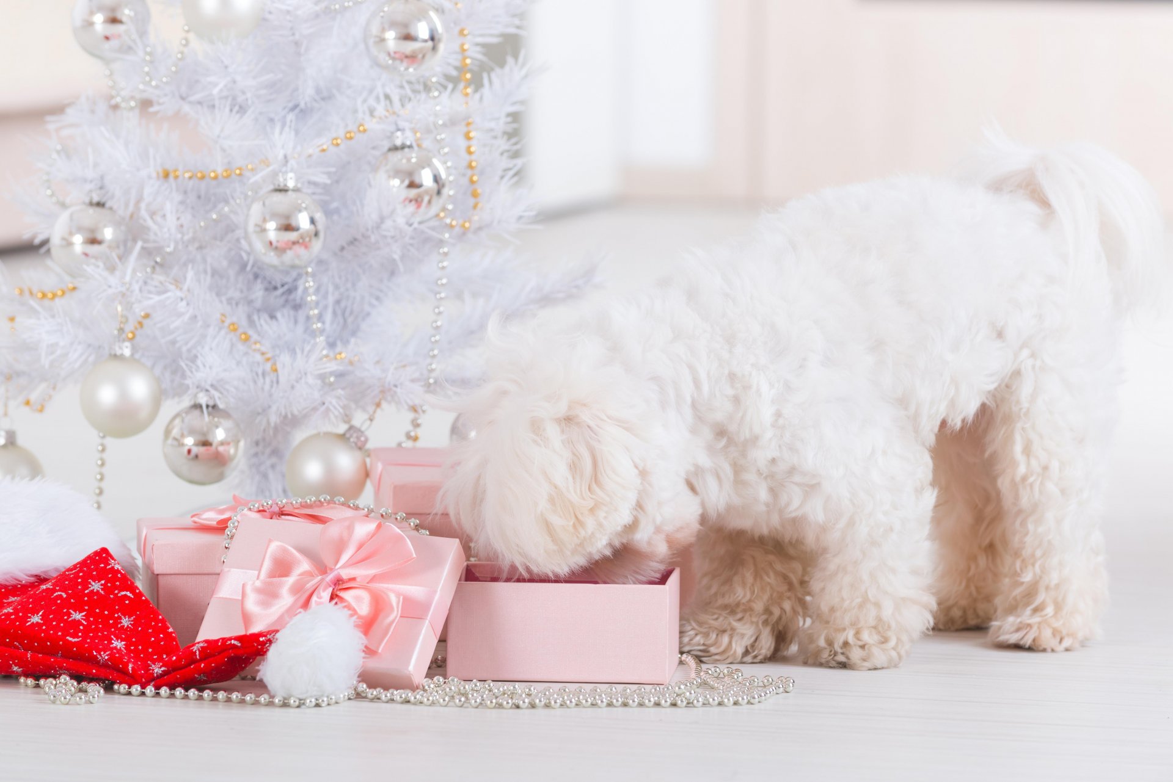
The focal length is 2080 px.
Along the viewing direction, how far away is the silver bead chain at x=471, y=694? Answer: Along the camera's viewing axis, the silver bead chain at x=471, y=694 is 1.2 m out.
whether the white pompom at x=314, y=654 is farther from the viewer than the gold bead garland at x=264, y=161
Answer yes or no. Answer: No.
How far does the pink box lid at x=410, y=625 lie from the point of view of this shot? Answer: The pink box lid at x=410, y=625 lies at roughly 1.2 m from the camera.
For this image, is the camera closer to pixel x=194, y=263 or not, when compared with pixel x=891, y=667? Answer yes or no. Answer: No.
